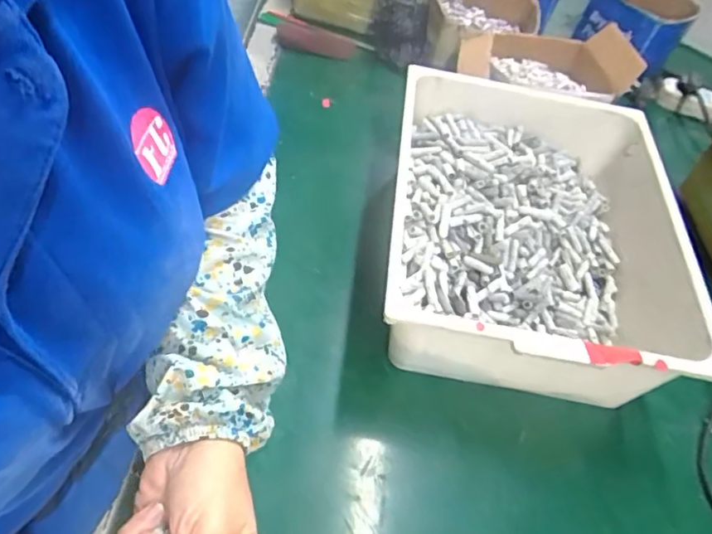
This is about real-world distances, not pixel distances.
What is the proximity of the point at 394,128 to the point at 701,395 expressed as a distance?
48.5cm

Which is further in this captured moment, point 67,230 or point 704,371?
point 704,371

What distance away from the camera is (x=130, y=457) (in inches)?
15.71

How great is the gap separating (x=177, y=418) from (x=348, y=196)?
45.0 cm

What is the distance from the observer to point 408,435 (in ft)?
1.684

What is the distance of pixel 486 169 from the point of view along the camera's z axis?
598 mm

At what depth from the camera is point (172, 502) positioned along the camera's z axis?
10.80 inches

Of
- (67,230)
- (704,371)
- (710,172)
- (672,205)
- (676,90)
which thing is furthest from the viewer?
(676,90)

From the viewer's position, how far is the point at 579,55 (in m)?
0.789

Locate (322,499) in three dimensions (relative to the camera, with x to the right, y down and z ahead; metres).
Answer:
(-0.028, 0.192, 0.467)

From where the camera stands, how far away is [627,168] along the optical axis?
2.201 feet

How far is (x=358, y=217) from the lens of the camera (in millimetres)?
677

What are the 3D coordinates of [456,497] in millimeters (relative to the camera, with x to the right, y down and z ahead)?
(85, 194, 482)

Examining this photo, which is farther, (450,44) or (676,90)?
(676,90)

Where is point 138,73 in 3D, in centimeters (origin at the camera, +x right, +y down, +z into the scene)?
(-9.0, -8.0, 23.0)

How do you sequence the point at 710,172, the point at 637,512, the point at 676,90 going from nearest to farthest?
the point at 637,512, the point at 710,172, the point at 676,90

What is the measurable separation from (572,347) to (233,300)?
26.4 cm

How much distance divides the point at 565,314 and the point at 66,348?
492mm

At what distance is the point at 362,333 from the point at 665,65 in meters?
0.777

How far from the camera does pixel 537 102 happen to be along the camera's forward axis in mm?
749

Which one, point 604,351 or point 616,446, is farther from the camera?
point 616,446

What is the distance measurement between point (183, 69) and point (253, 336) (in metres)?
0.155

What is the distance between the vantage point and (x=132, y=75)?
0.749 ft
